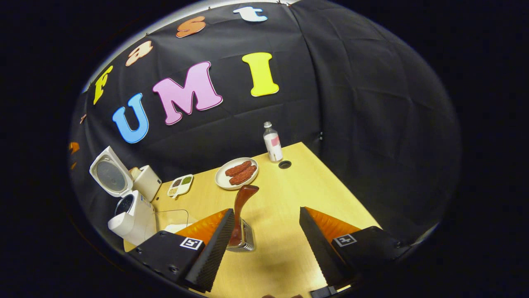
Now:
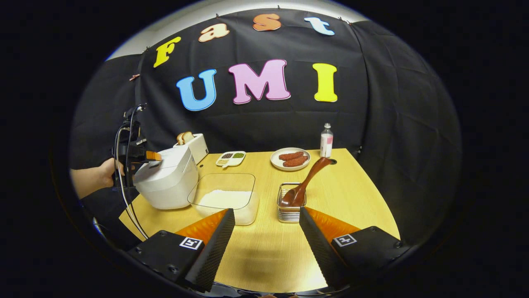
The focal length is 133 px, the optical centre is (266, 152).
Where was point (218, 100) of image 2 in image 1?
[151, 125]
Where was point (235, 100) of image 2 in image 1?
[167, 121]
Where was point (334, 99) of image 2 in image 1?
[276, 89]
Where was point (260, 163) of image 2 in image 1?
[207, 185]
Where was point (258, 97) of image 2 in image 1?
[189, 111]
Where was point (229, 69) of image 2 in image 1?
[154, 89]
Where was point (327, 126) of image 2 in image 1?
[267, 125]
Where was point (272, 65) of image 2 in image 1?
[195, 71]
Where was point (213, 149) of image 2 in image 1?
[165, 177]
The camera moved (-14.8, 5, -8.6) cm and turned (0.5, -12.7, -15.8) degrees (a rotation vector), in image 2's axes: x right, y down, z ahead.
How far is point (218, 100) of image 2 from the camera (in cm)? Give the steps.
In image 1: (151, 125)
Lens distortion: too large to triangulate
Depth ≈ 75.7 cm
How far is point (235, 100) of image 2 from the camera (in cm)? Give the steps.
In image 1: (167, 121)
Lens distortion: too large to triangulate
Depth ≈ 75.8 cm
